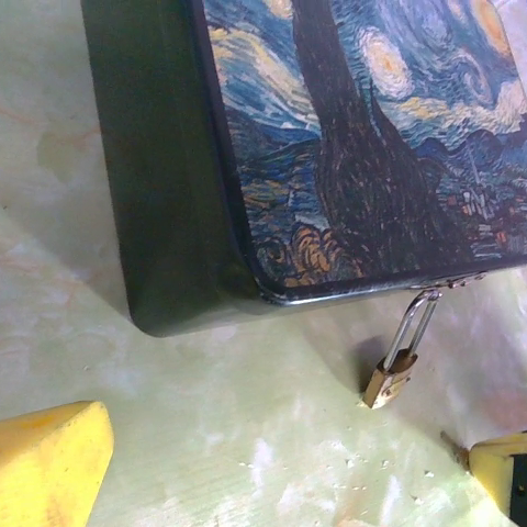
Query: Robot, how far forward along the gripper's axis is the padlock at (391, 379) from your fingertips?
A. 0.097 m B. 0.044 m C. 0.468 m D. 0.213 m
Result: A. 0.097 m
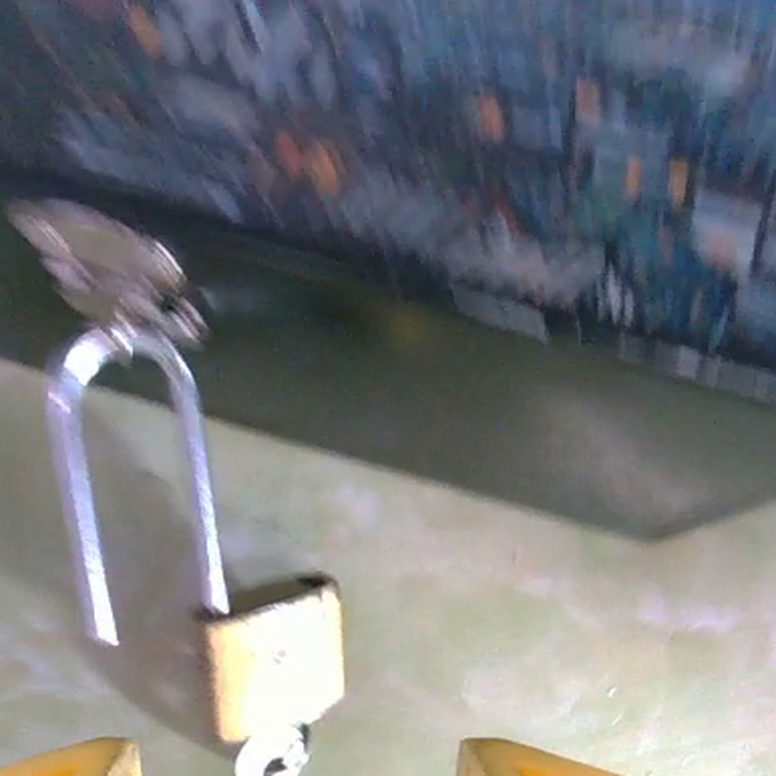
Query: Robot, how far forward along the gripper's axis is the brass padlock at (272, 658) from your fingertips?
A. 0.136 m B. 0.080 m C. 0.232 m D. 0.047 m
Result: D. 0.047 m
